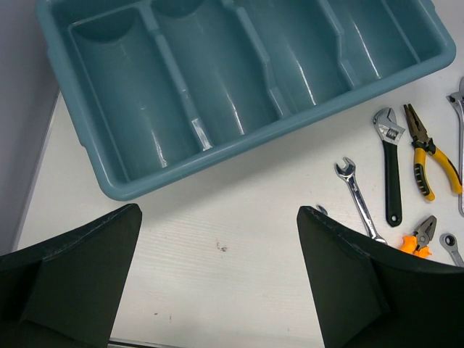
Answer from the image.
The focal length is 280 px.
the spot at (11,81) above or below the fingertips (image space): above
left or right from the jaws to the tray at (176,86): left
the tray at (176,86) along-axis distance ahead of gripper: 25 centimetres
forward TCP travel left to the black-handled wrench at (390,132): 26 centimetres
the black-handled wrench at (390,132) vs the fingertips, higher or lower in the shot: higher
